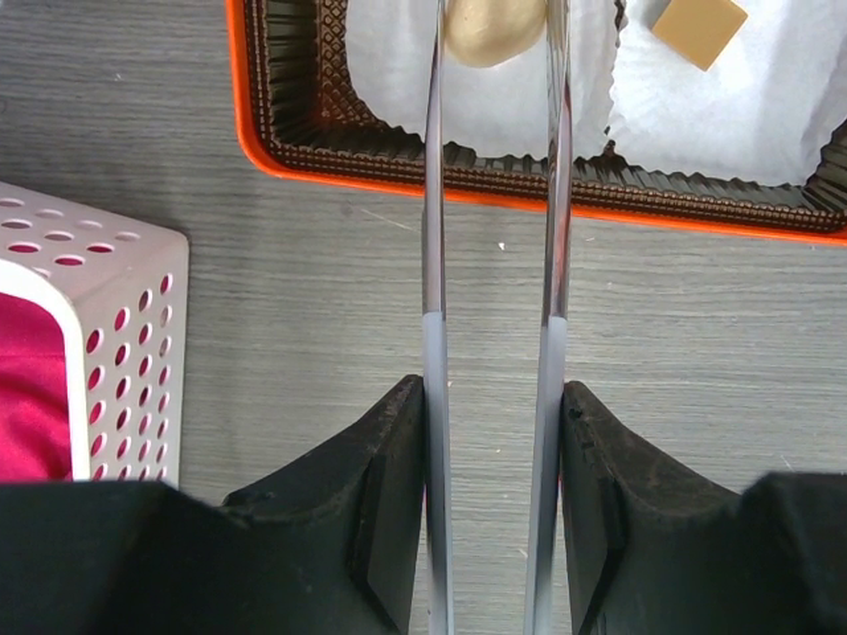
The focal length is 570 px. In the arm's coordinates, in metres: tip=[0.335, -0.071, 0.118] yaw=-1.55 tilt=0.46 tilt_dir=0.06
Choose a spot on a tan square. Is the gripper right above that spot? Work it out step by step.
Tan square: at (703, 32)
Going straight down, the gripper lands at: (497, 266)
Error right in the image ≈ 0.068 m
Error up in the image ≈ 0.089 m
Image right, in the arm's axes = (cos(yaw), sin(yaw)) = (cos(-1.55), sin(-1.55)) = (0.021, -1.000)
Image up, in the arm's axes = (-sin(yaw), cos(yaw)) = (1.000, 0.021)
Move = error right · image right + error up · image up = 0.068 · (0.021, -1.000) + 0.089 · (1.000, 0.021) = (0.090, -0.066) m
New position = tip + move = (0.335, -0.071) + (0.090, -0.066) = (0.425, -0.137) m
Length of the move = √(0.090² + (-0.066)²) = 0.112 m
Lined up (within 0.02 m)? 0.112 ≥ 0.02, so no
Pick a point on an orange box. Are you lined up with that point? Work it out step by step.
Orange box: at (314, 138)
Going straight down, the gripper lands at: (497, 266)
Error right in the image ≈ -0.060 m
Error up in the image ≈ 0.056 m
Image right, in the arm's axes = (cos(yaw), sin(yaw)) = (cos(-1.55), sin(-1.55)) = (0.021, -1.000)
Image up, in the arm's axes = (-sin(yaw), cos(yaw)) = (1.000, 0.021)
Move = error right · image right + error up · image up = -0.060 · (0.021, -1.000) + 0.056 · (1.000, 0.021) = (0.055, 0.061) m
New position = tip + move = (0.335, -0.071) + (0.055, 0.061) = (0.390, -0.010) m
Length of the move = √(0.055² + 0.061²) = 0.082 m
Lined up (within 0.02 m)? 0.082 ≥ 0.02, so no
